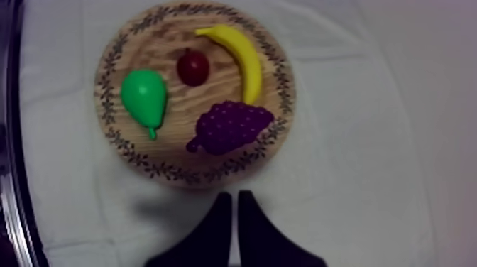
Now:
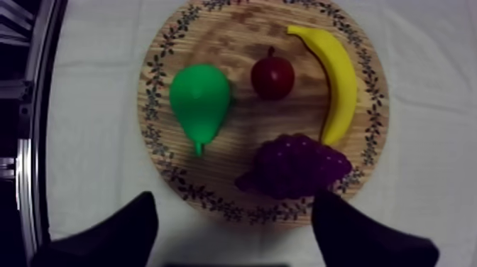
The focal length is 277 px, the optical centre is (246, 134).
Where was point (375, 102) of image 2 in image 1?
[278, 66]
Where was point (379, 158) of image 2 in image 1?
[295, 105]
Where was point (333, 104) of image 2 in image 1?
[244, 74]
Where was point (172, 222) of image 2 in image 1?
[147, 202]
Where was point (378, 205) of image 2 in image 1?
[309, 143]
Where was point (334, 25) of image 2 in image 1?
[230, 20]
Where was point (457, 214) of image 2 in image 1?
[385, 136]
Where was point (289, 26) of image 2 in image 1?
[196, 30]
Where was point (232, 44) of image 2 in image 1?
[157, 54]
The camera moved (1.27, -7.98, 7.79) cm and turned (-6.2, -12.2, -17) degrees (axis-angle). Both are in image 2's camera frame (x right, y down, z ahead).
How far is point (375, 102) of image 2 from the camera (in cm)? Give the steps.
Same point in image 1: (278, 66)
Lens distortion: too large to triangulate
Depth by eye ≈ 31.4 cm
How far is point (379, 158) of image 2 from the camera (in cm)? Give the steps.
Same point in image 1: (295, 105)
Lens distortion: too large to triangulate
Depth by eye ≈ 32.1 cm
